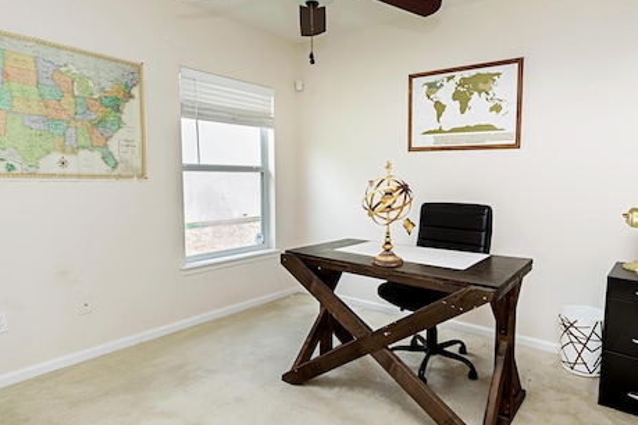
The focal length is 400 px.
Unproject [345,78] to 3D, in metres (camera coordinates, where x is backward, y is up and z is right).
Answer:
(-3.72, 1.26, 0.27)

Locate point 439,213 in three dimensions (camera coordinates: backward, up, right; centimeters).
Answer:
(-260, 0, 82)

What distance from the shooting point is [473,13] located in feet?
9.47

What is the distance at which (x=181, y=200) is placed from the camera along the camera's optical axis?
3.33m

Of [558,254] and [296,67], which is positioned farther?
[296,67]

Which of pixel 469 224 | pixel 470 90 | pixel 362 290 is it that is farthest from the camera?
pixel 362 290

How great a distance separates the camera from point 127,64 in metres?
2.95

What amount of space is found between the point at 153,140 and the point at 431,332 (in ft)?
7.99

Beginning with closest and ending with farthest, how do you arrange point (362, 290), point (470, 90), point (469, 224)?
point (469, 224) < point (470, 90) < point (362, 290)

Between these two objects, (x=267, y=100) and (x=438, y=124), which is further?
(x=267, y=100)

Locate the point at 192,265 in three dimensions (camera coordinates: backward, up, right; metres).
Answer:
(-3.42, -0.44, -1.02)

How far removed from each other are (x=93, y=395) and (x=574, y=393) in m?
2.71

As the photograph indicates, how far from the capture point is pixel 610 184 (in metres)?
2.37

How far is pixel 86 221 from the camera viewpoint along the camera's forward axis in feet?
9.34

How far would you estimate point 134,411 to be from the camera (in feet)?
7.20

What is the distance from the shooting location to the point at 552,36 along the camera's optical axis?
254 centimetres

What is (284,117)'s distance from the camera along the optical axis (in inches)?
158

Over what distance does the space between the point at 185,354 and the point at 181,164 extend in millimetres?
1442

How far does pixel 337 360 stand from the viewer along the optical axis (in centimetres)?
223

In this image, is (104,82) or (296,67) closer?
(104,82)

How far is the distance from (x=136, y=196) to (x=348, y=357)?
1.96m

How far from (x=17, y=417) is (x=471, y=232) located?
8.70 feet

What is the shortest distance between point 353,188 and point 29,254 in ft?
7.89
